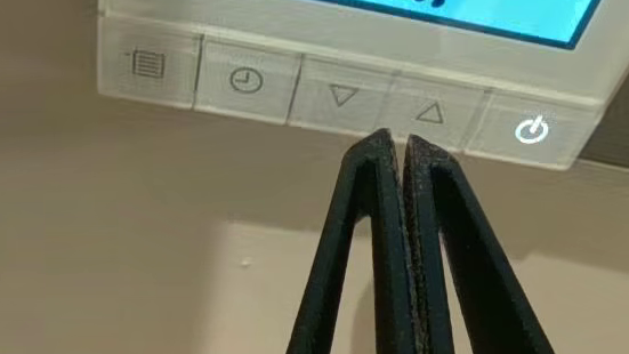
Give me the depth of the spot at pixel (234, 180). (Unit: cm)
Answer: Its depth is about 16.1 centimeters.
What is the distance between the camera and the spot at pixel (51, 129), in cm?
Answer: It's roughly 15.1 centimeters from the lens.
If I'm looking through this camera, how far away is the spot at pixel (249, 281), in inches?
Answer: Looks like 7.3 inches.
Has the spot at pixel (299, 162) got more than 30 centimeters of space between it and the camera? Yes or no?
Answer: no
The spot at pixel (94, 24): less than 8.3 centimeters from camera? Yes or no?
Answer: no
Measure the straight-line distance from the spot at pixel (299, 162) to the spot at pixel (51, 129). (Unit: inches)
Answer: I get 2.0 inches.
